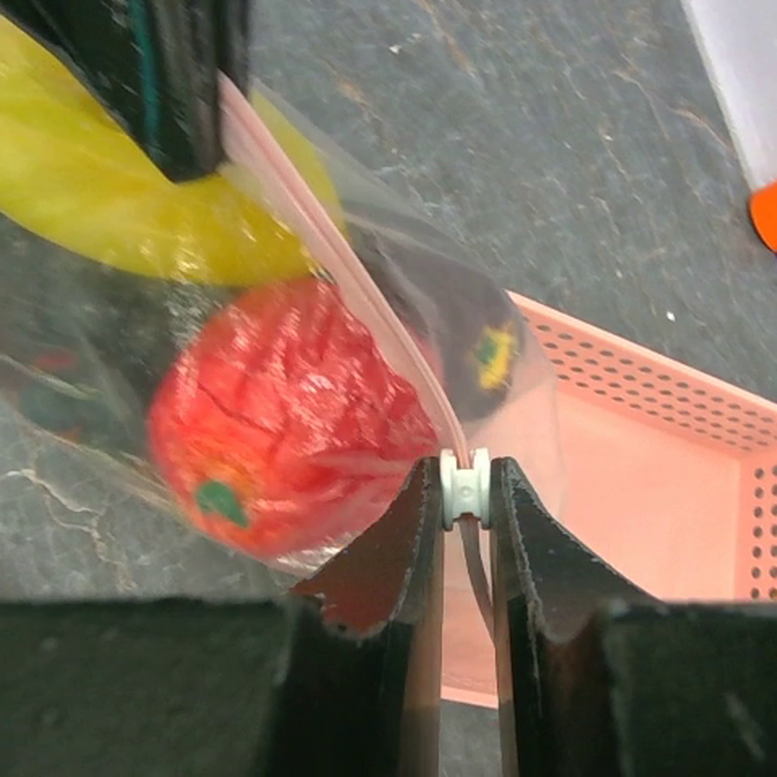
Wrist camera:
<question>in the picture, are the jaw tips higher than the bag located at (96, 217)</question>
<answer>no</answer>
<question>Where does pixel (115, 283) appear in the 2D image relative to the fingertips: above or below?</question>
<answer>above</answer>
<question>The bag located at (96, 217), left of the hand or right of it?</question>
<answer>left</answer>
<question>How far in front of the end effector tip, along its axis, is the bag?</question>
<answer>about 0.043 m</answer>
